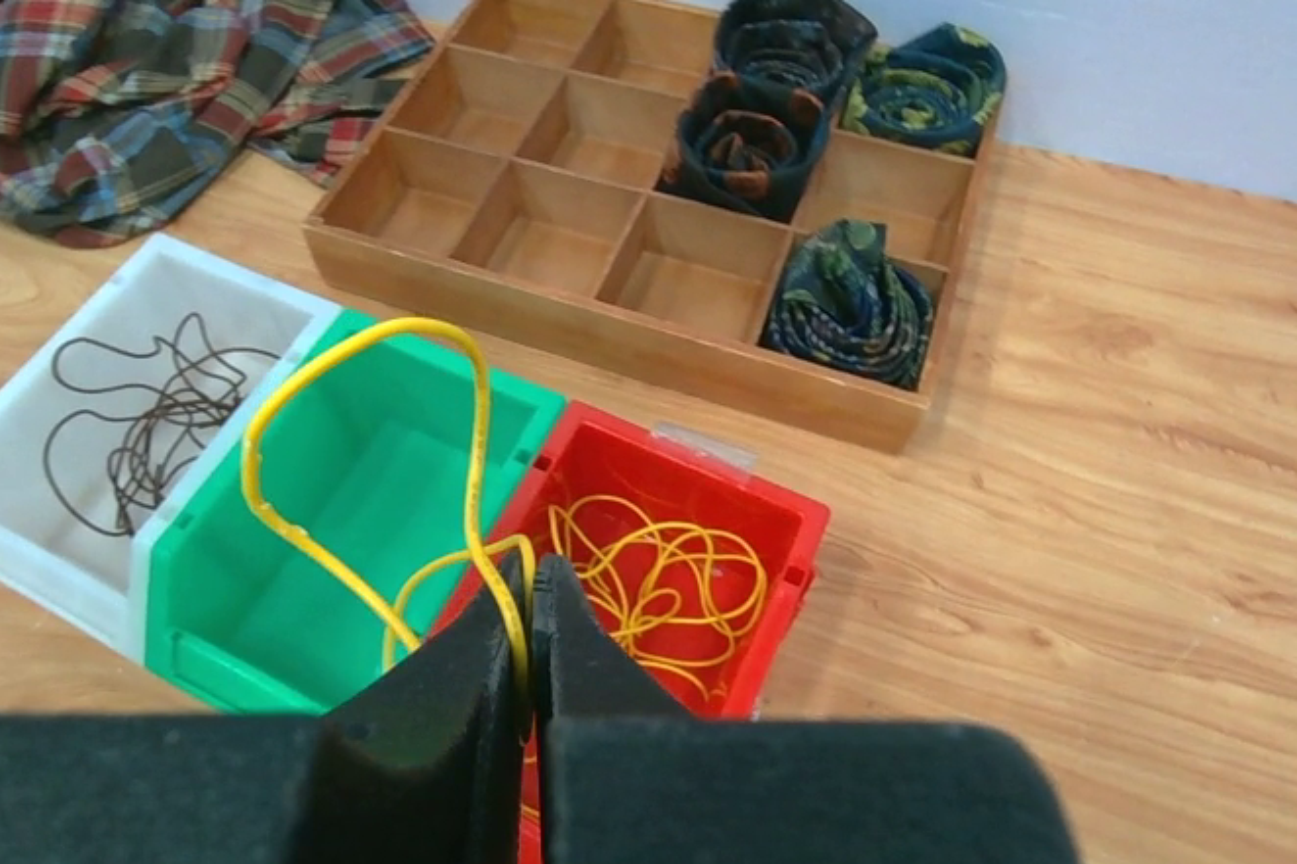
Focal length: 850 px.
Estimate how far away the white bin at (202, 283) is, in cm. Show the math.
Real size ≈ 18.3 cm
Edges: (22, 593), (213, 255)
Size in pixels = sqrt((213 - 22)^2 + (593 - 255)^2) = 388 px
Distance from the camera = focal length * real size / size in pixels = 850 * 18.3 / 388 = 40.1 cm
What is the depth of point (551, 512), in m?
0.36
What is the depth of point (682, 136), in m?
0.45
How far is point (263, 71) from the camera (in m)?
0.58
